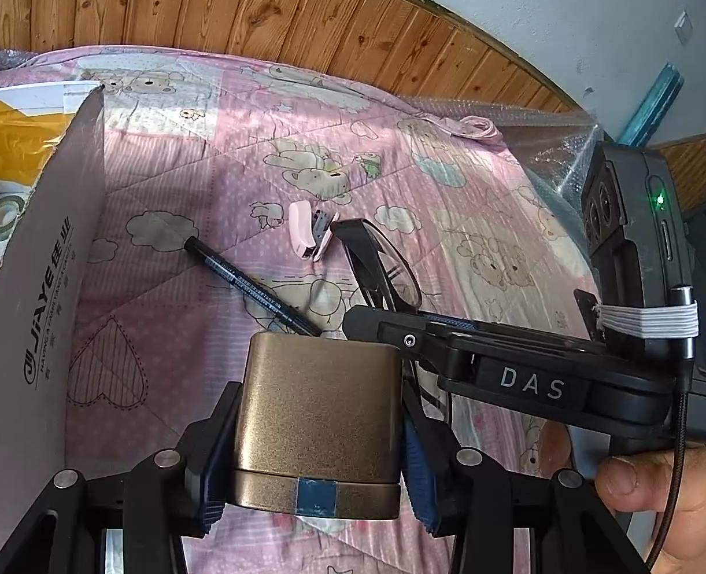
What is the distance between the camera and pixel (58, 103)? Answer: It's 173 millimetres away.
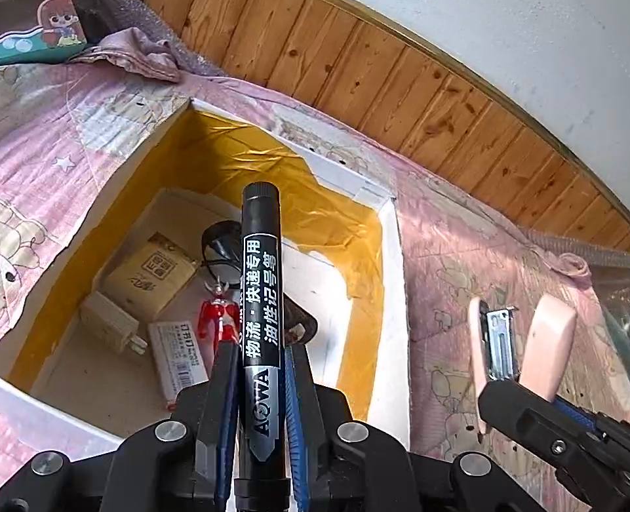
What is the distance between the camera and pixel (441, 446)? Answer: It's 374 millimetres away.
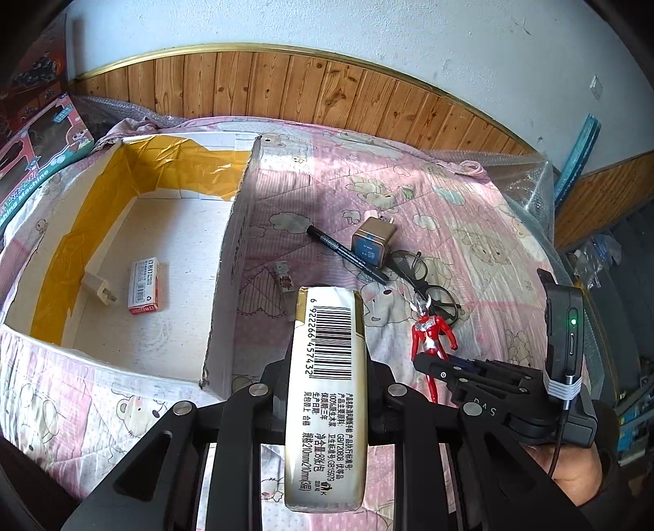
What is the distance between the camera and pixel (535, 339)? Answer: It's 354 millimetres away.
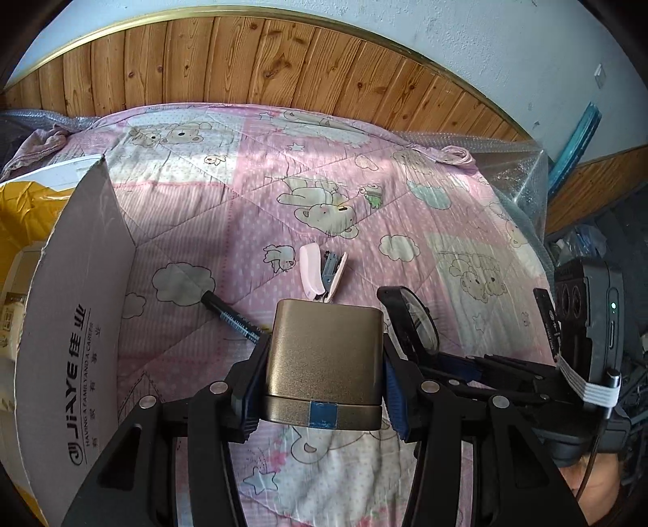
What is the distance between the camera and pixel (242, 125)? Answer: It's 379 millimetres away.
